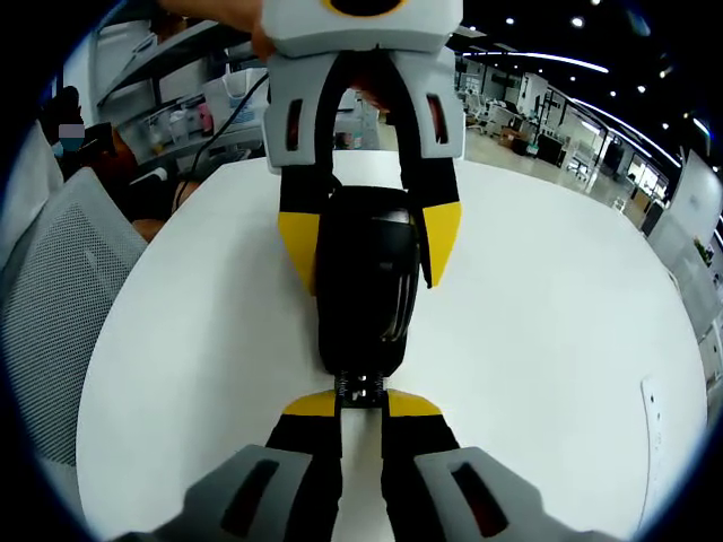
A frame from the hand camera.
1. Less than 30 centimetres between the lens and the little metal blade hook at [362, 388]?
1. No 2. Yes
2.
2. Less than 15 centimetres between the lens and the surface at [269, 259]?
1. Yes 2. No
2.
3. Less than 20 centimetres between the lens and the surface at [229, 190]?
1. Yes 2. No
2.
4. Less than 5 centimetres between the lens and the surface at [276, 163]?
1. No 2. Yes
1.
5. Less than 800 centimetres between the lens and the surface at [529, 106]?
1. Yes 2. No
1.
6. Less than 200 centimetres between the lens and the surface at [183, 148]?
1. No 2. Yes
2.
